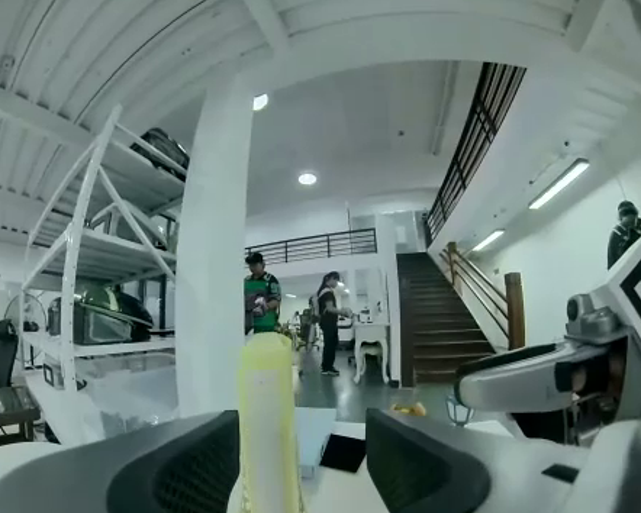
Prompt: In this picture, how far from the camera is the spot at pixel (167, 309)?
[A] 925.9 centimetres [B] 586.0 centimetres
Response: [B] 586.0 centimetres

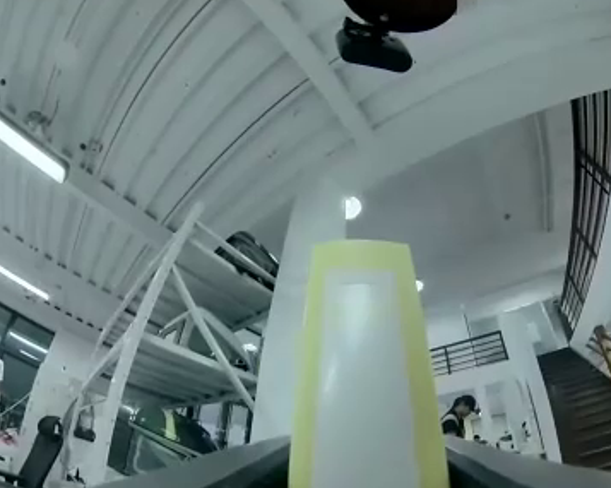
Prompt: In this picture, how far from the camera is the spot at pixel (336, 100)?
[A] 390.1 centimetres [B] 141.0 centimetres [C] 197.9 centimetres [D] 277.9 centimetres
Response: [B] 141.0 centimetres

